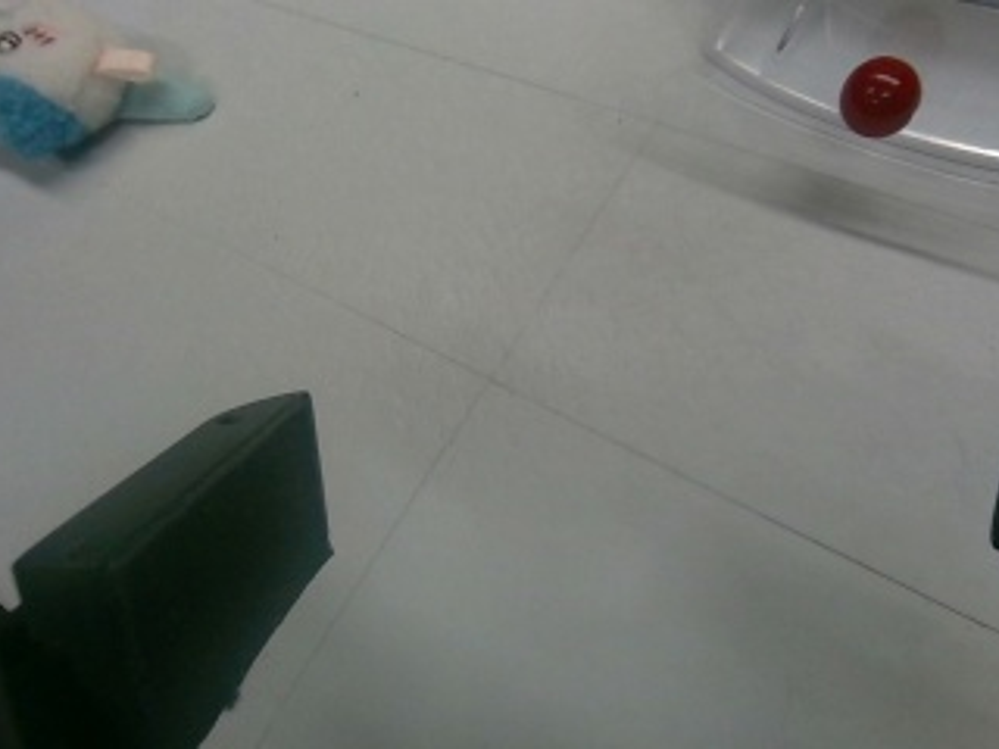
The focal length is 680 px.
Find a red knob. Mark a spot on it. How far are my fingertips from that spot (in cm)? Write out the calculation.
Where the fingertips would meet: pixel (648, 413), depth: about 11.2 cm
Red knob: pixel (885, 85), depth: about 14.9 cm
Forward = object depth - fingertip depth = 14.9 - 11.2 = 3.7 cm
Right of the fingertips: about 5.5 cm
Down from the fingertips: about -7.0 cm
Total distance = sqrt(forward^2 + right^2 + down^2) = sqrt(3.7^2 + 5.5^2 + (-7.0)^2) = 9.6 cm
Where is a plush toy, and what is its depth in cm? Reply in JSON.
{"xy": [48, 76], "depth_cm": 21.2}
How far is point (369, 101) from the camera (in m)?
0.223
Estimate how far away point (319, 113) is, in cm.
22.4
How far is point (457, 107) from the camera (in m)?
0.216
